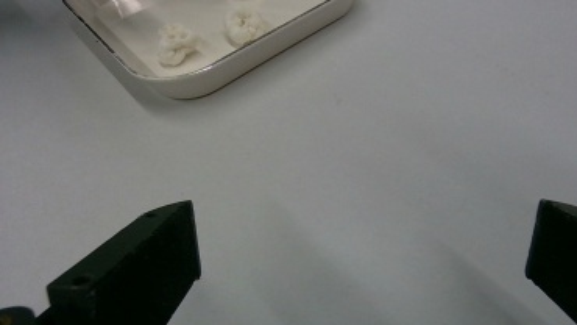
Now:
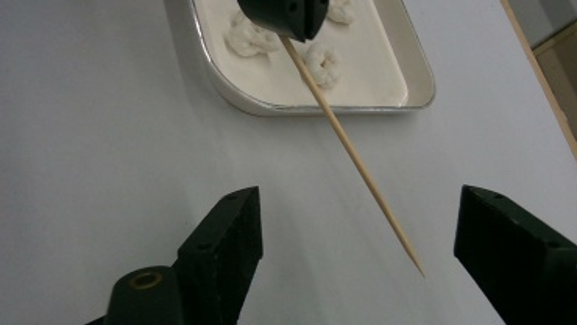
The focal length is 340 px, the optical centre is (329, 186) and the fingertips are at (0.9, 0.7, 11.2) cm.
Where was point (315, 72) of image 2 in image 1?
[238, 34]
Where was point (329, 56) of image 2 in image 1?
[243, 14]
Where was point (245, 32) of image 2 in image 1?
[164, 44]
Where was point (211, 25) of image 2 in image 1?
[141, 56]
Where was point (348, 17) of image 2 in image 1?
out of view
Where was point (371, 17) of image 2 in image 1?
out of view
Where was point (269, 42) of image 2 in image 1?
[185, 39]
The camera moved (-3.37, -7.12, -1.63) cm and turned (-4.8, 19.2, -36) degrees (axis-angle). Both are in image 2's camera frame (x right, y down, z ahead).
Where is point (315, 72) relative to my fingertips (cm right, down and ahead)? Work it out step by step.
In image 1: (238, 34)
Lens distortion: small
Corrected for the turn = (238, 34) rotated by (4.8, -19.2, 36) degrees = (242, -85)
Disparity in y = -85 - 72 = -157 px
Pixels from centre = -85 - 186 = -271 px
Depth = (focal length · move down - pixels from centre · move ahead) / disparity = (340 · (-7.12) - (-271) · (-1.63)) / (-157) = (-2420.8 - 441.73) / (-157) = -2862.53 / (-157) = 18.2 cm
Right of the camera = (x - centre x) · depth / focal length = (315 - 329) · 18.2 / 340 = -0.7 cm
Down from the camera = (y - centre y) · depth / focal length = (72 - 186) · 18.2 / 340 = -6.1 cm
Offset = (right, down, depth) - fingertips = (-0.7, -6.1, 18.2) - (0.9, 0.7, 11.2) = (-1.6, -6.8, 7.0) cm
If I closed now, would that point be between the fingertips? no
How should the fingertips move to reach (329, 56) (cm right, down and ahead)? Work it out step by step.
In image 1: (243, 14)
Lens distortion: small
Corrected for the turn = (243, 14) rotated by (4.8, -19.2, 36) degrees = (261, -98)
Disparity in y = -98 - 56 = -154 px
Pixels from centre = -98 - 186 = -284 px
Depth = (focal length · move down - pixels from centre · move ahead) / disparity = (340 · (-7.12) - (-284) · (-1.63)) / (-154) = (-2420.8 - 462.92) / (-154) = -2883.72 / (-154) = 18.7 cm
Right of the camera = (x - centre x) · depth / focal length = (329 - 329) · 18.7 / 340 = 0.0 cm
Down from the camera = (y - centre y) · depth / focal length = (56 - 186) · 18.7 / 340 = -7.2 cm
Offset = (right, down, depth) - fingertips = (0.0, -7.2, 18.7) - (0.9, 0.7, 11.2) = (-0.9, -7.9, 7.5) cm
If I closed now, would that point be between the fingertips? no
